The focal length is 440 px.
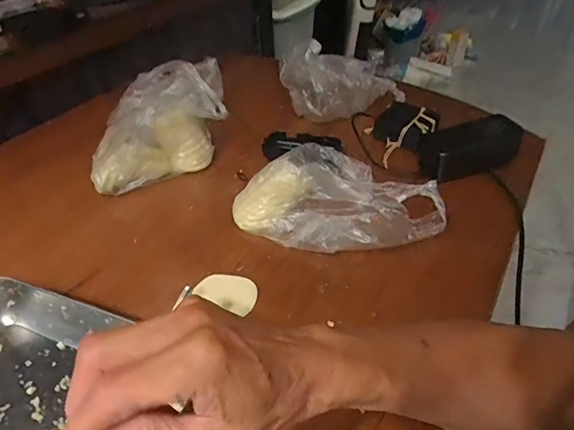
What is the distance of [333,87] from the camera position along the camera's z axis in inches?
26.37

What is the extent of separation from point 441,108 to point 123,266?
66.8cm

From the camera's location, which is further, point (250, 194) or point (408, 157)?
point (408, 157)

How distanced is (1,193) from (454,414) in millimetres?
641

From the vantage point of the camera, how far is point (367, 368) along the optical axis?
0.274m

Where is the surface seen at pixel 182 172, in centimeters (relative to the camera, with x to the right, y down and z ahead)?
(-14.9, -6.0, 62.9)

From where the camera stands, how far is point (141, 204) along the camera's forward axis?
0.653 meters

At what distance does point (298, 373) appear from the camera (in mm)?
248

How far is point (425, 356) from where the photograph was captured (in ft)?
0.979

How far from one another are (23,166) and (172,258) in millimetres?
250

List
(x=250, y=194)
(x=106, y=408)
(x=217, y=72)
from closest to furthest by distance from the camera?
(x=106, y=408), (x=250, y=194), (x=217, y=72)

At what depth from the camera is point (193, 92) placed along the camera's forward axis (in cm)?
57.9

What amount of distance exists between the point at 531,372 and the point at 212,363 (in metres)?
0.239

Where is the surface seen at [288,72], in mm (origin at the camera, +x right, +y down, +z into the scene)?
(3, -228, 704)

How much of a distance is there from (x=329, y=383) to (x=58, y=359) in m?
0.277

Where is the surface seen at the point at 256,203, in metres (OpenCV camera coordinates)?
(-0.037, -0.014, 0.533)

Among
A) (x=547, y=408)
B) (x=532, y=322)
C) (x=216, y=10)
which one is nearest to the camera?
(x=547, y=408)

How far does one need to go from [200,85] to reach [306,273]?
29.9cm

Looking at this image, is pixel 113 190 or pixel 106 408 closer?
pixel 106 408

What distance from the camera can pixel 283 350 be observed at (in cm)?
25.5

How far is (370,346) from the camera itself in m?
0.290

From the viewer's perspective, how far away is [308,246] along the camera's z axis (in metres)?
0.495

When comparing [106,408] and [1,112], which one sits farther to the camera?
[1,112]
